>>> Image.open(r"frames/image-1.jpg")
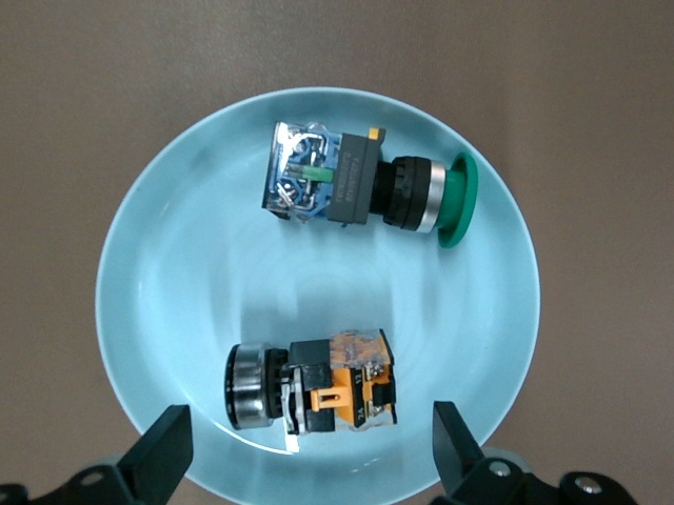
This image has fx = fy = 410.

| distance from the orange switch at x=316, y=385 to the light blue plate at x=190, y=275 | 3.0 inches |
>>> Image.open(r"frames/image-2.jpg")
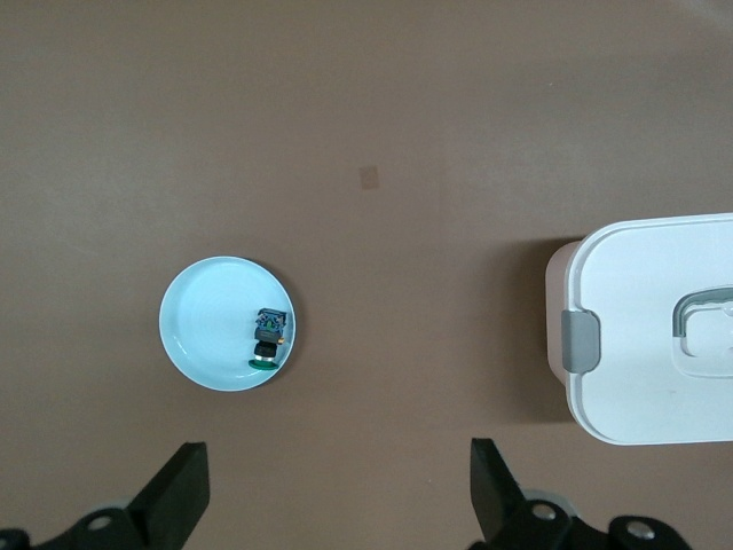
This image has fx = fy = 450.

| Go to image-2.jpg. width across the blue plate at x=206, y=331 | 7.2 inches |
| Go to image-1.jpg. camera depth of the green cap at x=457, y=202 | 6.1 inches |
